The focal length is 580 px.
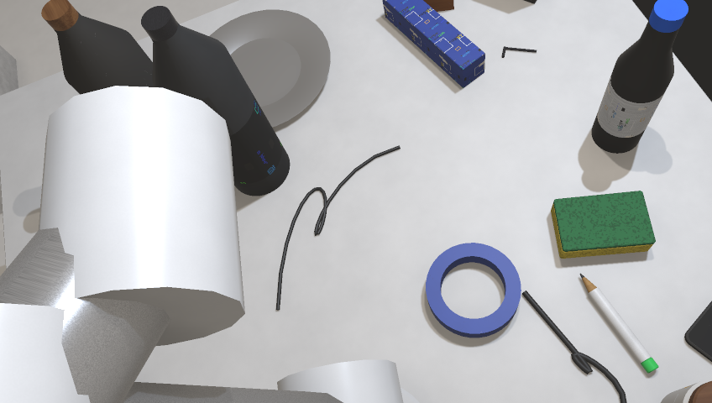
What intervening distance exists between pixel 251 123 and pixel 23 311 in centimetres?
46.2

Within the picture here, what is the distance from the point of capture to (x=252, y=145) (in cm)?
71.0

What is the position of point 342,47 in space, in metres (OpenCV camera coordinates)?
(-0.021, -0.238, 0.896)

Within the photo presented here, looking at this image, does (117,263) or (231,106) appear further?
(231,106)

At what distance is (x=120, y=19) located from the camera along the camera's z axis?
198.1 cm

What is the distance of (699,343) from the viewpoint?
63.1cm

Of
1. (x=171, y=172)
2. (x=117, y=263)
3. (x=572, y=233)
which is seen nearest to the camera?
(x=117, y=263)

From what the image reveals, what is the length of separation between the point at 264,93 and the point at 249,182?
0.174 meters

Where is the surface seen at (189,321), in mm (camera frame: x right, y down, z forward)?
(-93, 67, 324)

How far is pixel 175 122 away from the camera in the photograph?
317 millimetres

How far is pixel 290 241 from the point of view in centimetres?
77.6

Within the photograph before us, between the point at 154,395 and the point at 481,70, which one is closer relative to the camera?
the point at 154,395

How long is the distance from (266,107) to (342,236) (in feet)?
0.789

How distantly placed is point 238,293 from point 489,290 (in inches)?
17.99

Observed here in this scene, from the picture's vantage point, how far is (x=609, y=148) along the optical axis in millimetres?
740

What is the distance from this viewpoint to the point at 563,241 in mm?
679

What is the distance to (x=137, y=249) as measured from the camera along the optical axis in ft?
0.904

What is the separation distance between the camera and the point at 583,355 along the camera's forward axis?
648mm

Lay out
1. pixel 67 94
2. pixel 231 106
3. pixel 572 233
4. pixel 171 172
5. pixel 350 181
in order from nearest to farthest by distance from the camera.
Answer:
1. pixel 171 172
2. pixel 231 106
3. pixel 572 233
4. pixel 350 181
5. pixel 67 94

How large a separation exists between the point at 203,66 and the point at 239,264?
32.4 cm

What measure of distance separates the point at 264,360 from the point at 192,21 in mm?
585

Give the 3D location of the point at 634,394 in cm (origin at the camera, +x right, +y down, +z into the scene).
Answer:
(30.2, 20.9, 62.9)

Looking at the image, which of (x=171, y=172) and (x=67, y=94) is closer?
(x=171, y=172)
